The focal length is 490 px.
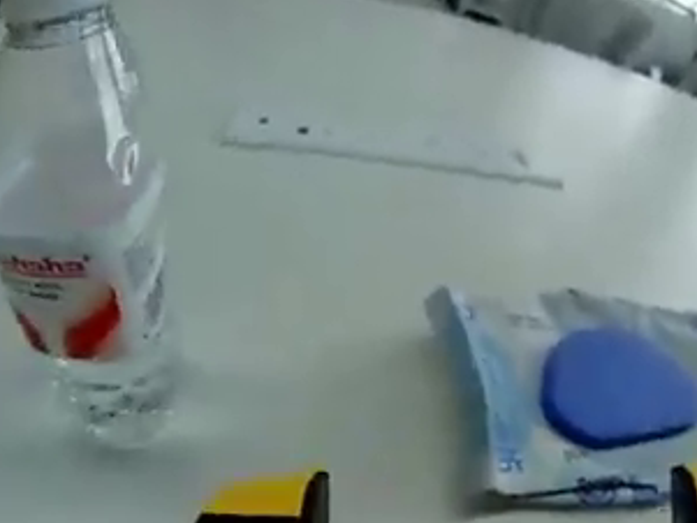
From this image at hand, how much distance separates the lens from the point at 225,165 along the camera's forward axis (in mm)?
334

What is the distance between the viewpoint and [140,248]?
12.6 centimetres

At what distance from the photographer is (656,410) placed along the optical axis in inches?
8.35

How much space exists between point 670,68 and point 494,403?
221.3 centimetres

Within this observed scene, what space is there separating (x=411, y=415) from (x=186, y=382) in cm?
10.2

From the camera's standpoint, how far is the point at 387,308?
0.851 ft

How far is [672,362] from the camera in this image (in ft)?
0.79

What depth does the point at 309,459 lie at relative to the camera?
0.621ft

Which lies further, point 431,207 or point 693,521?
point 431,207

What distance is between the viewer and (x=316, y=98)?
0.44 meters

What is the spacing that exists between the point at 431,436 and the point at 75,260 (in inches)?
6.31

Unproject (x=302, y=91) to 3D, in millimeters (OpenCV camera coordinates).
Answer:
(-50, -158, 447)

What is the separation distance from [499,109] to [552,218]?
0.20 metres

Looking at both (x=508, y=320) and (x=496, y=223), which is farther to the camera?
(x=496, y=223)

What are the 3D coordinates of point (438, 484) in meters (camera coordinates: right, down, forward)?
(0.033, 0.092, 0.186)

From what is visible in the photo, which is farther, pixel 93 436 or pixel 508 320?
pixel 508 320

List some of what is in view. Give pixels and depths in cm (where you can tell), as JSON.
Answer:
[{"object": "clear water bottle", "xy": [79, 202]}, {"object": "white table", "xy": [343, 297], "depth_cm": 26.2}, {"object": "flat white strip", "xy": [392, 146], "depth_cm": 39.4}]

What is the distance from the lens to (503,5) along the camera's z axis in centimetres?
245.7
